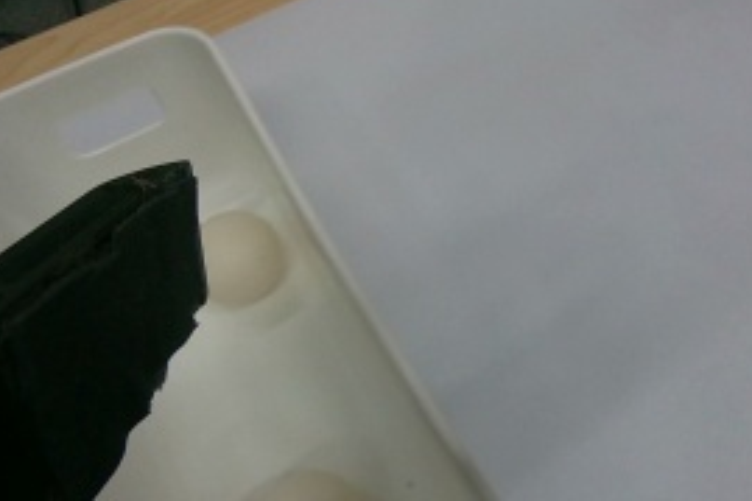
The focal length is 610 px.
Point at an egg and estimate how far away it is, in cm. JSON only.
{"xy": [241, 258], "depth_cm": 25.0}
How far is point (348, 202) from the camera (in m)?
0.299
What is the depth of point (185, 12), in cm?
41.6
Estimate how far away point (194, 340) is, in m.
0.262
